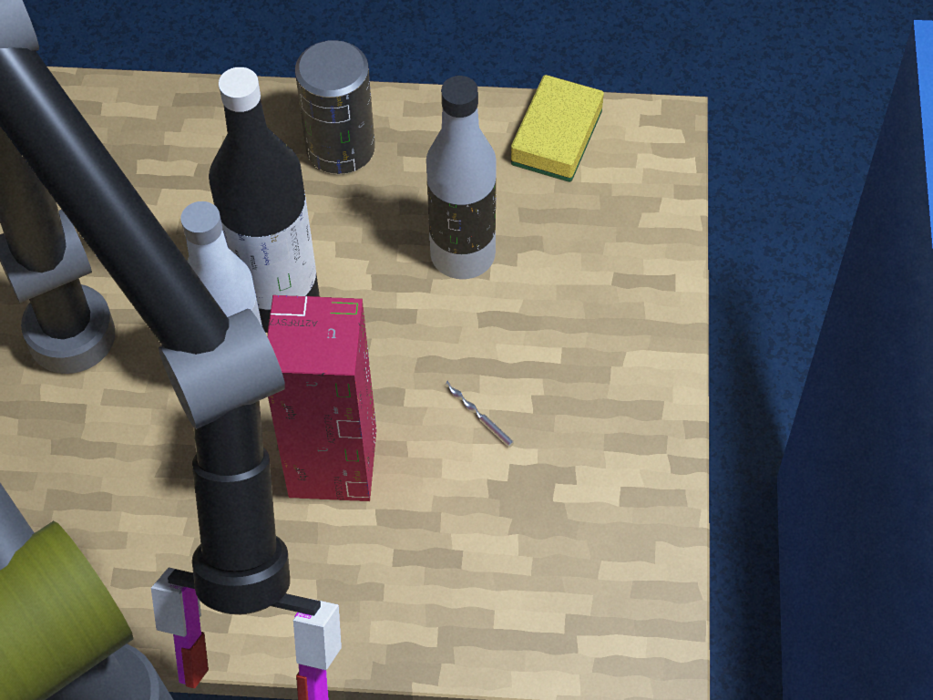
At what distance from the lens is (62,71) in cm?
176.3

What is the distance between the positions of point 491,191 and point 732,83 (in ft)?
4.356

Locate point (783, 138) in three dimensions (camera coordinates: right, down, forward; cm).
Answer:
(48.2, -32.3, 272.1)

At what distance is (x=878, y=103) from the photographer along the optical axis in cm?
275.5

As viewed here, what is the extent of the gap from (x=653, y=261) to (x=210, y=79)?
47.6 cm

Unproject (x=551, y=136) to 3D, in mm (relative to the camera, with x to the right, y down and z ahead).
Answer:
(80, -201, 1677)

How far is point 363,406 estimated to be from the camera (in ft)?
4.657

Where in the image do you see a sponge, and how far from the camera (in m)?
[557, 128], 1.682 m

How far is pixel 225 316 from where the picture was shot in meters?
1.172

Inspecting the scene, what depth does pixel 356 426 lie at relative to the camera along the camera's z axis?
1400 mm

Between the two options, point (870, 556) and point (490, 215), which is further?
point (870, 556)

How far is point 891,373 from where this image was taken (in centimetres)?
166.1

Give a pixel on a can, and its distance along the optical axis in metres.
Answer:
(335,107), 1.603 metres

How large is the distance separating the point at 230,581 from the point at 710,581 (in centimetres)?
121.6

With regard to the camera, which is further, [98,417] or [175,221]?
[175,221]

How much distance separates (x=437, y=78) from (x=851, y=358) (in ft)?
3.614

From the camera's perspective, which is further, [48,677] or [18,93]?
[18,93]

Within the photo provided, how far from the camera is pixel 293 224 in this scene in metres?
1.482

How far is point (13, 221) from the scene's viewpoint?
1354 millimetres
